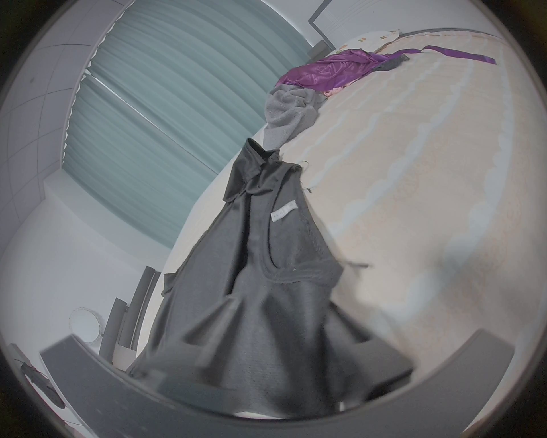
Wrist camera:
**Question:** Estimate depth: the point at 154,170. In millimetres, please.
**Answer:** The depth is 1431 millimetres.

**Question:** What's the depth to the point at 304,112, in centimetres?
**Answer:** The point at 304,112 sits about 27.2 centimetres away.

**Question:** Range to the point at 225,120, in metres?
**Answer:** 1.271 metres.

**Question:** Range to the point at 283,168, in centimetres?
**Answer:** Its depth is about 22.6 centimetres.

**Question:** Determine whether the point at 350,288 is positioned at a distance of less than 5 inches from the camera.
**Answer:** Yes.

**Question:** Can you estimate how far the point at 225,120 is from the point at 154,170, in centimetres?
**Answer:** Straight line: 104.0 centimetres.

